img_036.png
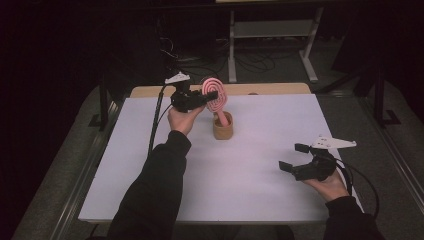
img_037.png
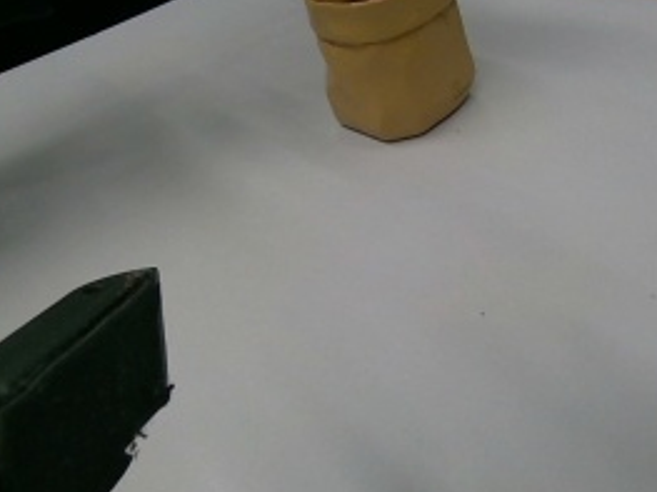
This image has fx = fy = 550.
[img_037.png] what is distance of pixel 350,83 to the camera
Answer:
28.2 centimeters
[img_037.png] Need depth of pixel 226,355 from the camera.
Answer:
21.8 centimeters
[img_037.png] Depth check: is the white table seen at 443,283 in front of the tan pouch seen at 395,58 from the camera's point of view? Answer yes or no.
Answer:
yes
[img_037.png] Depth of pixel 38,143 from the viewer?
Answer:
40.9 centimeters
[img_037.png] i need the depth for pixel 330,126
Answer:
32.8 centimeters
